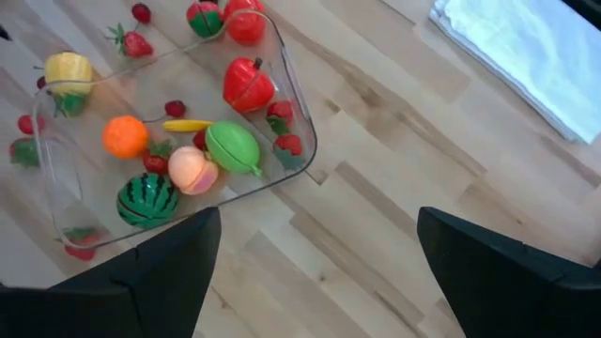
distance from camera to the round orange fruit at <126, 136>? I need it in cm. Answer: Looks like 35.4 cm.
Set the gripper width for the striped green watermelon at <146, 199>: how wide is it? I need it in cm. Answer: I'd put it at 6.3 cm.
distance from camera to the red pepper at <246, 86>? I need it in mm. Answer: Looks like 336 mm.
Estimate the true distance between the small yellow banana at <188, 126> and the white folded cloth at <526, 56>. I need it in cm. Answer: Estimated: 40.3 cm.
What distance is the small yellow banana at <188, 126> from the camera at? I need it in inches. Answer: Approximately 13.9 in.
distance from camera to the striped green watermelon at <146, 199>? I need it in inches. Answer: The striped green watermelon at <146, 199> sits about 12.7 in away.
